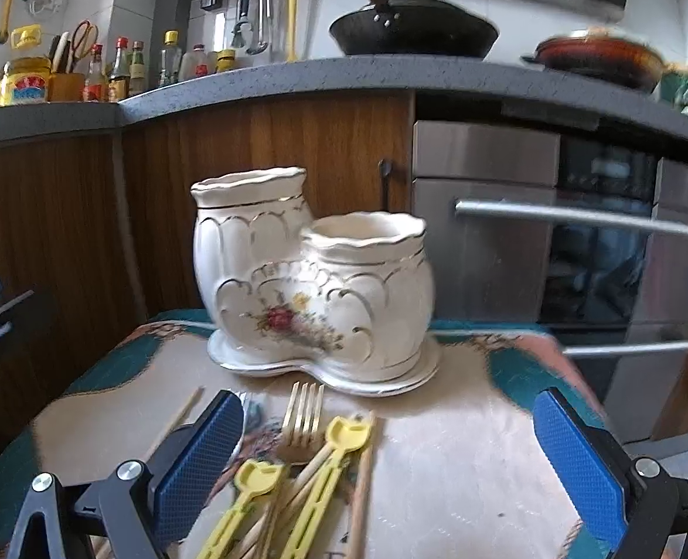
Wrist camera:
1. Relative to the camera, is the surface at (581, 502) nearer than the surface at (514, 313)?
Yes.
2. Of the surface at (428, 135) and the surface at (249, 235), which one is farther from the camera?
surface at (428, 135)
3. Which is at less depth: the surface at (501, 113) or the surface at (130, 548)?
surface at (130, 548)
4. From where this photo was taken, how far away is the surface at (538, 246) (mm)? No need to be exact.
461
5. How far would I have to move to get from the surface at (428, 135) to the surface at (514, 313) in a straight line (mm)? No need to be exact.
292
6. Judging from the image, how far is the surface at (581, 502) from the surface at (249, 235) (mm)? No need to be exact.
215
